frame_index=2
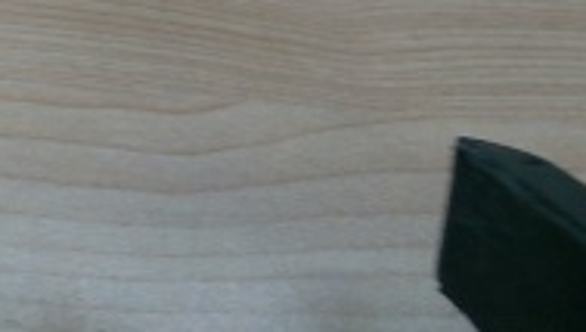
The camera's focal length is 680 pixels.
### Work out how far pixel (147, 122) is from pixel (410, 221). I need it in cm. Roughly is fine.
roughly 6 cm

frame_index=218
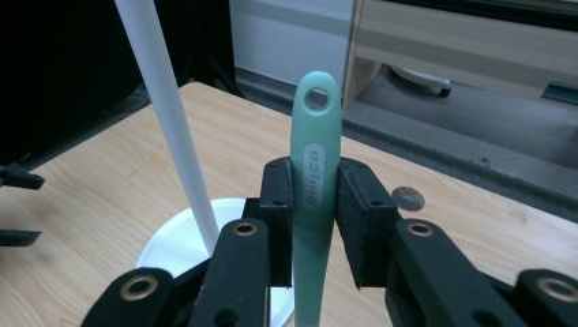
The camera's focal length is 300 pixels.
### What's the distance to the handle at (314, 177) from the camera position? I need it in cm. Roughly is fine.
Somewhere near 10 cm.

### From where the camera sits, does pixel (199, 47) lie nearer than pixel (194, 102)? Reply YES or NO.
NO.

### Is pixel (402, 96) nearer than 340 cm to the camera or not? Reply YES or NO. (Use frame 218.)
YES.

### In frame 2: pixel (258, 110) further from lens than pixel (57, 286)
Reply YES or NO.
YES.

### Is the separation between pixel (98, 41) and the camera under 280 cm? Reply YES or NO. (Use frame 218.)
YES.

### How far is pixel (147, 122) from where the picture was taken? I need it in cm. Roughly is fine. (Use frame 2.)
It's about 14 cm away.

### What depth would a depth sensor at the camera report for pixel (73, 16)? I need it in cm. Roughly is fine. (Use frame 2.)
Roughly 15 cm from the viewpoint.

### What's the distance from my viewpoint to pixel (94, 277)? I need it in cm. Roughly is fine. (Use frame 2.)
Maybe 13 cm.

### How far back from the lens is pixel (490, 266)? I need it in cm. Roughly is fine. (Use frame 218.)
Its depth is about 38 cm.

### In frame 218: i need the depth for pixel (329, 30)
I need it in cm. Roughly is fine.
Approximately 145 cm.

